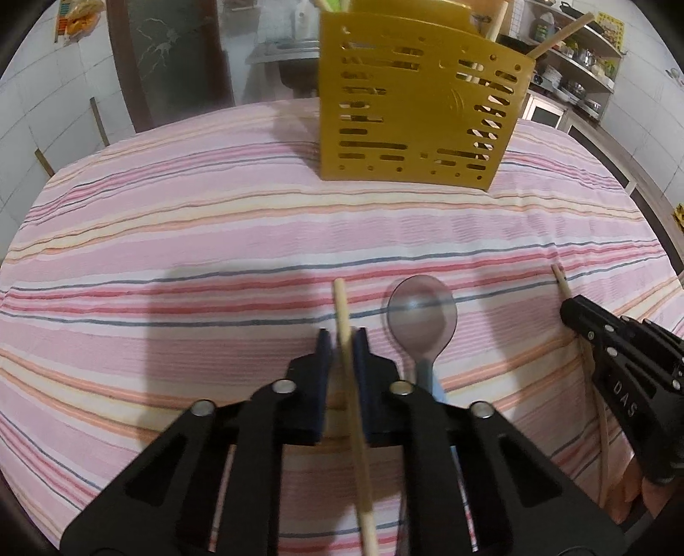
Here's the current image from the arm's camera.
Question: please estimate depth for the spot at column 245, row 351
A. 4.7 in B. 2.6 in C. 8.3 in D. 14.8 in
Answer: A

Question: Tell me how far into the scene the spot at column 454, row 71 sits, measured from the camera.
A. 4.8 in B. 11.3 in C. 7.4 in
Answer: A

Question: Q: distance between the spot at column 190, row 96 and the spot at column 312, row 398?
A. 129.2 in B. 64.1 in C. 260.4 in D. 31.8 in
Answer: B

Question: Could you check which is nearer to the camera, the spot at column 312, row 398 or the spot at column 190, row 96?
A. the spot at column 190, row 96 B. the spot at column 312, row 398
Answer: B

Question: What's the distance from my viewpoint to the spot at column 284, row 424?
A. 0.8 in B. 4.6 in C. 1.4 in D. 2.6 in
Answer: D

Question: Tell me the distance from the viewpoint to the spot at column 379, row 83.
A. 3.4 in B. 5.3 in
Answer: B

